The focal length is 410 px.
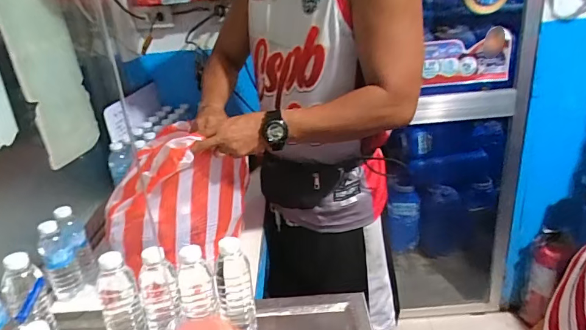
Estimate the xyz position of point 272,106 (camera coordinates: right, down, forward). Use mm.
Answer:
(-48, -139, 973)

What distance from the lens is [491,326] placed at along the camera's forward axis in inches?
70.70

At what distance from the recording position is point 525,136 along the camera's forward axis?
1.527m

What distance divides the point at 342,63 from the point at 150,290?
1.823ft

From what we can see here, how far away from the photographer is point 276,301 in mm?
734

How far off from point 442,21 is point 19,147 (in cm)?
197.2

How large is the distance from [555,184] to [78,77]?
5.482 feet

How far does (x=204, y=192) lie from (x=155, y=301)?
0.831 ft

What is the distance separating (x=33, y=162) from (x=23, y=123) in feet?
0.267

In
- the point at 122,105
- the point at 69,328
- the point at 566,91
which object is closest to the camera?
the point at 69,328

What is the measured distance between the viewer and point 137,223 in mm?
795

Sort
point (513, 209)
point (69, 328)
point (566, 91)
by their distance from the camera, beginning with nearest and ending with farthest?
point (69, 328) < point (566, 91) < point (513, 209)

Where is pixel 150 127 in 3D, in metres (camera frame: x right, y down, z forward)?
(-0.432, -0.114, 1.248)

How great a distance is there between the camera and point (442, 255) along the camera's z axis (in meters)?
2.225

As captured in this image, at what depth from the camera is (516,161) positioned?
62.09 inches

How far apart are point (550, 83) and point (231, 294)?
53.45 inches

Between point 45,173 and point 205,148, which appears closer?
point 205,148

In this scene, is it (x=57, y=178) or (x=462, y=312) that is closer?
(x=57, y=178)

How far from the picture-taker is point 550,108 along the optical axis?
58.03 inches

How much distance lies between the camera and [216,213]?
859 millimetres

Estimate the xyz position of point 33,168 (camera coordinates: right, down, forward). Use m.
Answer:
(-0.536, 0.008, 0.849)

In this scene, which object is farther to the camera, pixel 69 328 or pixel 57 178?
pixel 57 178

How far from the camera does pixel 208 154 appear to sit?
30.74 inches
